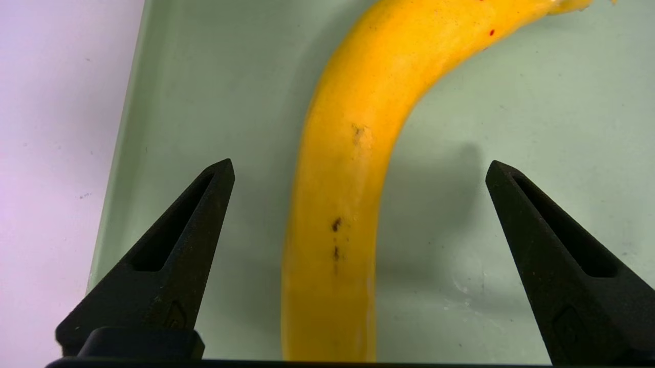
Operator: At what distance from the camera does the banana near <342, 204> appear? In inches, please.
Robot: 4.1
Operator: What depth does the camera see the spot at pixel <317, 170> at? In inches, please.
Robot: 4.1
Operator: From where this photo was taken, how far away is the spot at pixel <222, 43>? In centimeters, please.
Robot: 14.0
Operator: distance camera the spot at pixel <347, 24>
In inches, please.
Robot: 5.4
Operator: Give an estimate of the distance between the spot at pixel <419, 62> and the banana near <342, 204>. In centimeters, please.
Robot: 5.0
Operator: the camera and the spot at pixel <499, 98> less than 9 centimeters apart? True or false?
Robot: False
